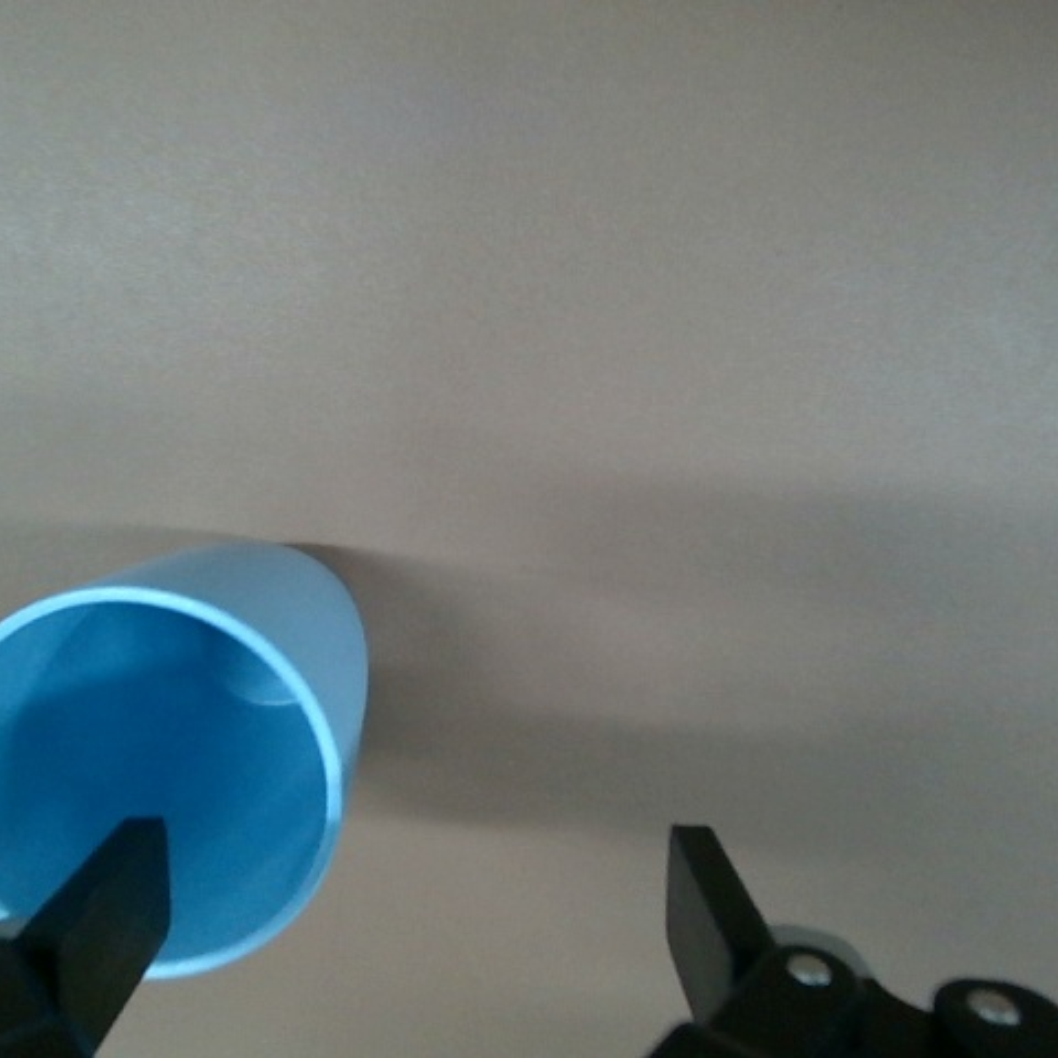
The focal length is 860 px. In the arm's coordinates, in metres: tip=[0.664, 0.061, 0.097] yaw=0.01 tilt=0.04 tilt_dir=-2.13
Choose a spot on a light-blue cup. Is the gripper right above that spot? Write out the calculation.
Light-blue cup: pixel (190, 688)
Where the gripper would land: (449, 680)
Error right in the picture ≈ -0.076 m
Error up in the picture ≈ 0.002 m
Picture right, in the arm's axes = (cos(yaw), sin(yaw)) = (cos(0.01), sin(0.01)) = (1.000, 0.010)
Picture up, in the arm's axes = (-sin(yaw), cos(yaw)) = (-0.010, 1.000)
Move = error right × picture right + error up × picture up = -0.076 × (1.000, 0.010) + 0.002 × (-0.010, 1.000) = (-0.076, 0.001) m
Goal = tip + move = (0.664, 0.061) + (-0.076, 0.001) = (0.588, 0.062) m
Distance to move = √((-0.076)² + 0.001²) = 0.076 m
Lined up (within 0.02 m)? 0.076 ≥ 0.02, so no
